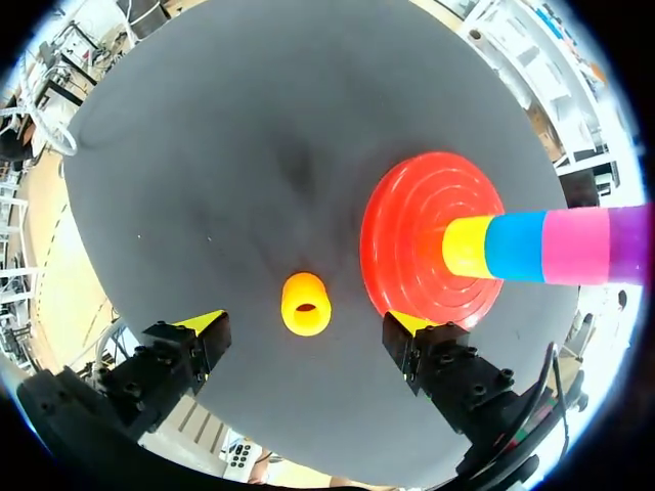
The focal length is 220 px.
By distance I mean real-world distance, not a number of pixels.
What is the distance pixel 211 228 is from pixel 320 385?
16.3cm

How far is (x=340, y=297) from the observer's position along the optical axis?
0.163 metres

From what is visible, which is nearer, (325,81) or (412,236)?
(412,236)

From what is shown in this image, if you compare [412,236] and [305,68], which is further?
[305,68]

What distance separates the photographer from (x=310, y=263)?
0.161m

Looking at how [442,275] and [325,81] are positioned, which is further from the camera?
[325,81]

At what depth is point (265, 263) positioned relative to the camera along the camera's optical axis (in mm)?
159

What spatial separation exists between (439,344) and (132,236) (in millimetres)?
236

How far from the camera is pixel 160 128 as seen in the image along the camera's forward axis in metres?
0.152

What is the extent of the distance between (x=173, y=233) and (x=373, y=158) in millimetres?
178

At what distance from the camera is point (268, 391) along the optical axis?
0.516 ft

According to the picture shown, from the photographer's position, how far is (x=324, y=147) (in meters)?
0.163

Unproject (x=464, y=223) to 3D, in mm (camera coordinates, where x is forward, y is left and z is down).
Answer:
(130, -108, -11)

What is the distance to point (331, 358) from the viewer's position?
16.2 centimetres

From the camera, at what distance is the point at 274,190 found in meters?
0.160

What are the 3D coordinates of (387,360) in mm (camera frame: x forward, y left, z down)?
(165, -65, 109)

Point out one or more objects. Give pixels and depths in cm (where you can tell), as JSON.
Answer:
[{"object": "purple cylinder", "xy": [625, 242]}, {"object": "blue cylinder", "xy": [515, 248]}, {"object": "yellow cylinder", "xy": [466, 248], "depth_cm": 12.2}, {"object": "pink cylinder", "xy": [575, 246]}]

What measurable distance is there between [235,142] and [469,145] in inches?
9.23
